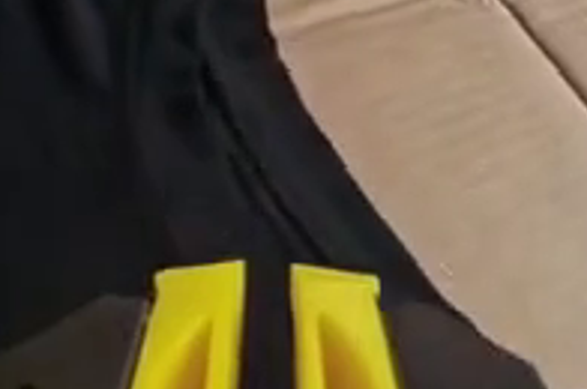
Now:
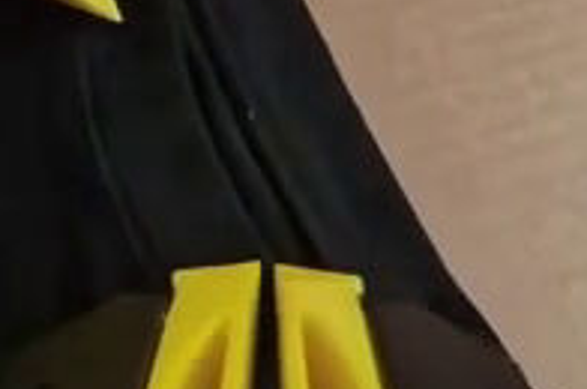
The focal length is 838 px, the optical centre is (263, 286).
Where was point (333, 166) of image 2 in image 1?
[346, 226]
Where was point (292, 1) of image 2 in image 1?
[297, 108]
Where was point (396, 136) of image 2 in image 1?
[386, 202]
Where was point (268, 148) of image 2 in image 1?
[296, 217]
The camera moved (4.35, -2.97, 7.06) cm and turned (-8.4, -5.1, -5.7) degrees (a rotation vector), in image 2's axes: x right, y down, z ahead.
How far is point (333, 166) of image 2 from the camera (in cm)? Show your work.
Same point in image 1: (346, 226)
Lens distortion: small
With the camera's turn undone = (346, 226) rotated by (8.4, 5.1, 5.7) degrees = (437, 111)
Disparity in x = 437 - 333 = 104 px
Pixels from centre = 437 - 263 = 174 px
Depth = (focal length * move right - pixels from centre * move ahead) / disparity = (838 * 4.35 - 174 * 7.06) / 104 = (3645.3 - 1228.44) / 104 = 2416.86 / 104 = 23.2 cm
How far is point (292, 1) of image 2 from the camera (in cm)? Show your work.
Same point in image 1: (297, 108)
Lens distortion: too large to triangulate
Depth by eye ~ 25.1 cm
